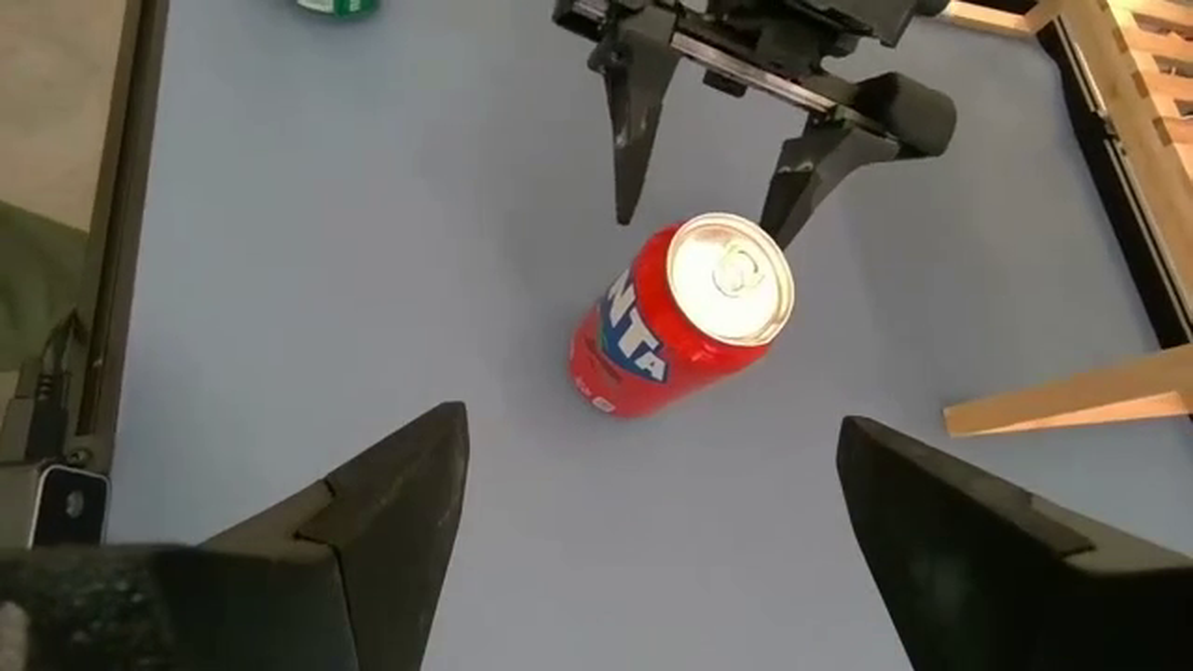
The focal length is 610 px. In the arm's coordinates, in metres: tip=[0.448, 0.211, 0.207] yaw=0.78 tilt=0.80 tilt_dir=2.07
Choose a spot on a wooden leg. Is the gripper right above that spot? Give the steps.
Wooden leg: at (1138, 390)
Going straight down, the gripper lands at: (508, 537)
Gap right in the image ≈ 0.292 m
Gap up in the image ≈ 0.067 m
Image right, in the arm's axes = (cos(yaw), sin(yaw)) = (cos(0.78), sin(0.78)) = (0.711, 0.703)
Image up, in the arm's axes = (-sin(yaw), cos(yaw)) = (-0.703, 0.711)
Move = gap right · image right + gap up · image up = 0.292 · (0.711, 0.703) + 0.067 · (-0.703, 0.711) = (0.161, 0.253) m
Target = tip + move = (0.448, 0.211) + (0.161, 0.253) = (0.609, 0.464) m
Distance to move = √(0.161² + 0.253²) = 0.300 m
Lined up (within 0.02 m)? 0.300 ≥ 0.02, so no
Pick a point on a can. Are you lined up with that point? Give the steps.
Can: at (685, 319)
Going straight down, the gripper lands at: (508, 537)
Gap right in the image ≈ 0.046 m
Gap up in the image ≈ 0.070 m
Image right, in the arm's axes = (cos(yaw), sin(yaw)) = (cos(0.78), sin(0.78)) = (0.711, 0.703)
Image up, in the arm's axes = (-sin(yaw), cos(yaw)) = (-0.703, 0.711)
Move = gap right · image right + gap up · image up = 0.046 · (0.711, 0.703) + 0.070 · (-0.703, 0.711) = (-0.017, 0.082) m
Target = tip + move = (0.448, 0.211) + (-0.017, 0.082) = (0.431, 0.293) m
Distance to move = √((-0.017)² + 0.082²) = 0.084 m
Lined up (within 0.02 m)? 0.084 ≥ 0.02, so no
